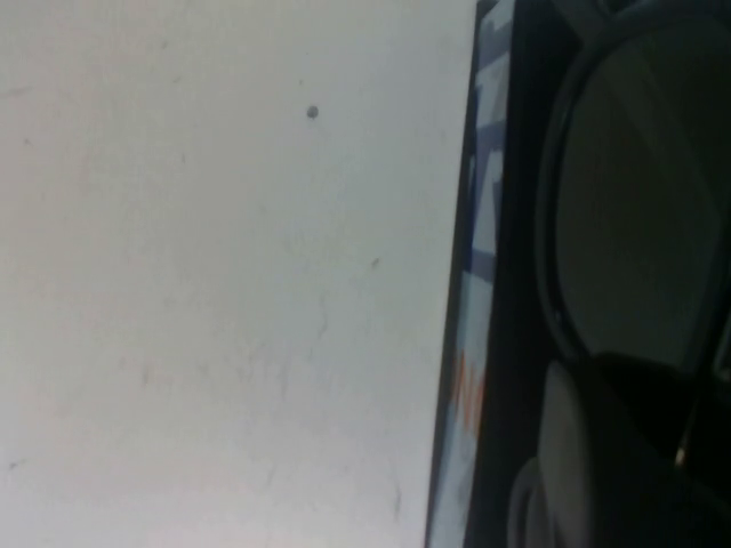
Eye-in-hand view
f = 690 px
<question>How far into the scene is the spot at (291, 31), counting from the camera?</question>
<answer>20.6cm</answer>
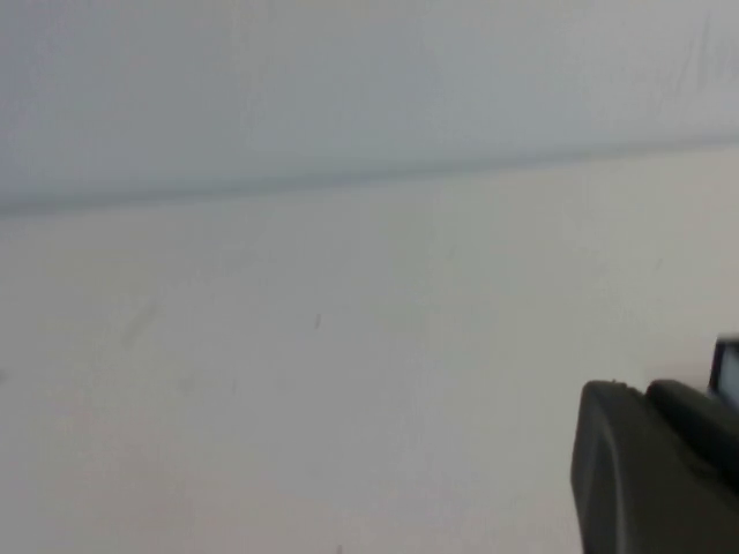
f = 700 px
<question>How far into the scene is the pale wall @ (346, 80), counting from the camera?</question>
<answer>60.6cm</answer>
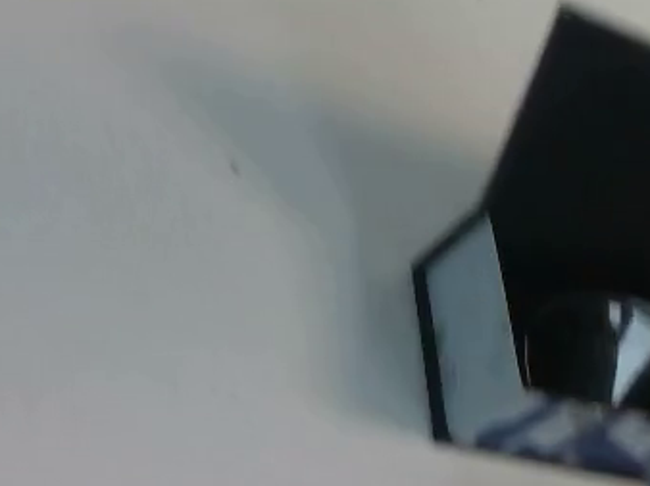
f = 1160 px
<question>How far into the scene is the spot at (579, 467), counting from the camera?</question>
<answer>32.0cm</answer>
